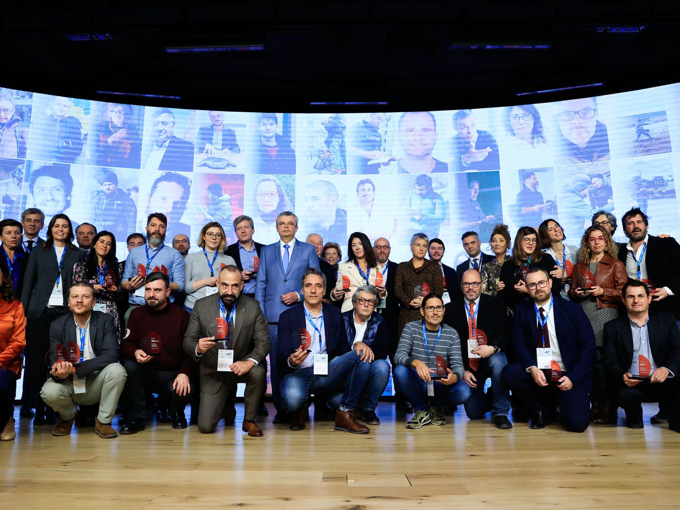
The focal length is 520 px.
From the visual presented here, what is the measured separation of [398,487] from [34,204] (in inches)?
221

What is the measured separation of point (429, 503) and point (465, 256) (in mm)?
4903

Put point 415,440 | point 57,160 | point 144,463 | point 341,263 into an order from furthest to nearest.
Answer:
point 57,160 > point 341,263 > point 415,440 > point 144,463

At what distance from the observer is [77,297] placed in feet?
12.2

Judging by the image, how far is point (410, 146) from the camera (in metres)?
7.09

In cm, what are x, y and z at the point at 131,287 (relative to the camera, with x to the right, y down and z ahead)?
(-176, 28, 436)

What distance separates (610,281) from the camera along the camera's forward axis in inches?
166

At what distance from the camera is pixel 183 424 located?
3.96m

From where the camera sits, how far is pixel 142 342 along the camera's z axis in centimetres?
393

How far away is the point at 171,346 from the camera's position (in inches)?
156

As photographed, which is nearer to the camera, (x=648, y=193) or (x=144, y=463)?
(x=144, y=463)

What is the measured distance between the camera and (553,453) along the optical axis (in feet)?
9.95

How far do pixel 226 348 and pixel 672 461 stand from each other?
9.24 feet

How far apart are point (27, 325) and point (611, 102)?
6.98 m

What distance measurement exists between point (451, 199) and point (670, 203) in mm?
2504

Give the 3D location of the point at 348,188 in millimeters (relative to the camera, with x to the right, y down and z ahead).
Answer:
(115, -883, 6911)

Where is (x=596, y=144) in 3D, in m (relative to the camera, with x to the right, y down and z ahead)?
(3.22, -1.39, 6.63)

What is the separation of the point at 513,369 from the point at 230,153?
181 inches

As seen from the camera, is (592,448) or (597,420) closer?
(592,448)

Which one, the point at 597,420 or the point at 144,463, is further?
the point at 597,420

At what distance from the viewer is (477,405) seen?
4.30 meters

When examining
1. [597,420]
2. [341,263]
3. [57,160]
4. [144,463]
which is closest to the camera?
[144,463]

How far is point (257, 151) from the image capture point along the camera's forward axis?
22.8 feet
